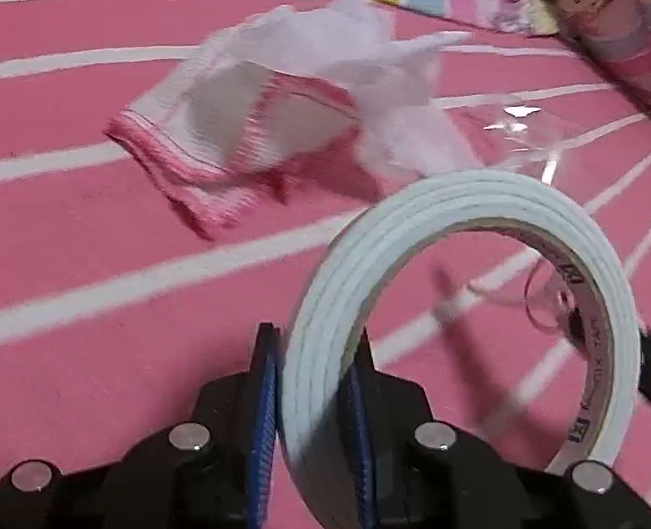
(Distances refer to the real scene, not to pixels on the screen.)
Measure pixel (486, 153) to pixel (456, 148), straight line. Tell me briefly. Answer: The distance from pixel (486, 153) to pixel (456, 148) is 5.0 centimetres.
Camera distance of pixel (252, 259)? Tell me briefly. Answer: The distance between the lens and pixel (252, 259) is 22.8 centimetres.
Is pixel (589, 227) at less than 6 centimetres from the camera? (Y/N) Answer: N
